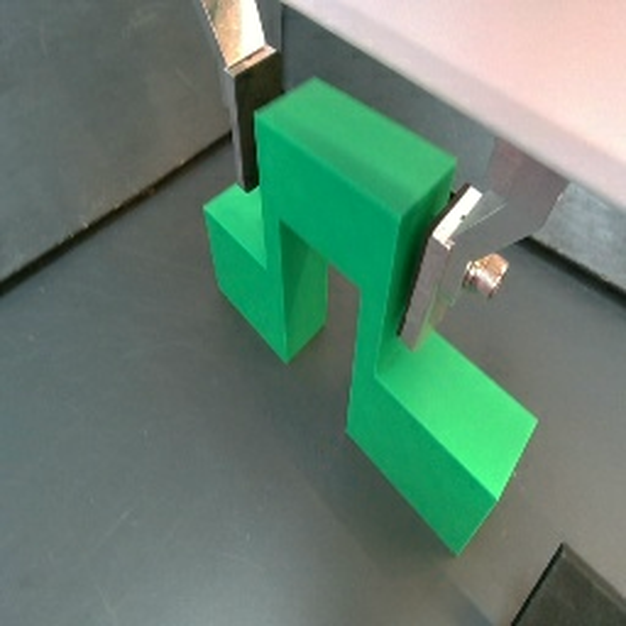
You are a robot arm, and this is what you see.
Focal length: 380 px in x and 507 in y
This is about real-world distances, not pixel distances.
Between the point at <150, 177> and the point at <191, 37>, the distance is 0.088 m.
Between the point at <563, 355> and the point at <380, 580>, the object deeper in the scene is the point at <563, 355>.
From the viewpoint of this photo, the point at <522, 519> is 0.160 m away.
